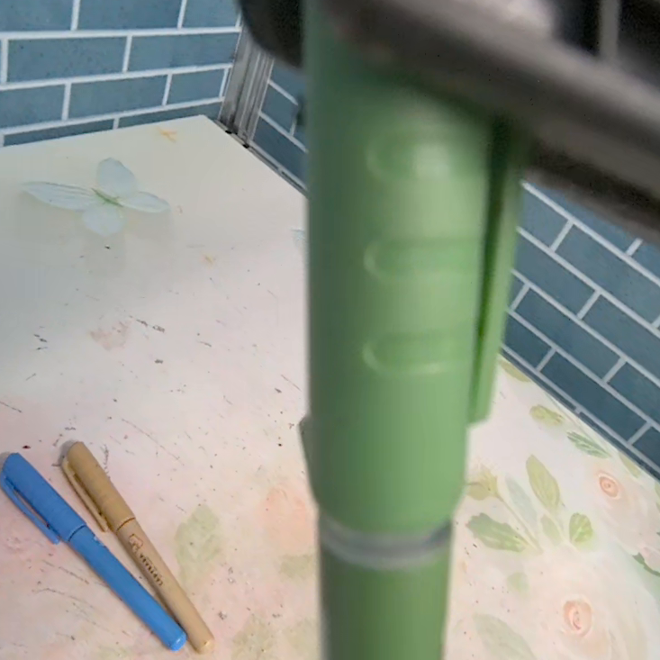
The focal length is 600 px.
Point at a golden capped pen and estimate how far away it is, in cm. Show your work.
Pixel: (141, 549)
Edge pixels: (66, 447), (205, 651)
Size in pixels = sqrt((205 - 66)^2 + (651 - 447)^2) = 247 px
Physical size ≈ 13.4 cm
Depth = focal length * physical size / size in pixels = 600 * 13.4 / 247 = 32.6 cm
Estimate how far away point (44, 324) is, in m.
0.414
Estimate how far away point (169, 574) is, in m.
0.329
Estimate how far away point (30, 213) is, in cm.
47.9
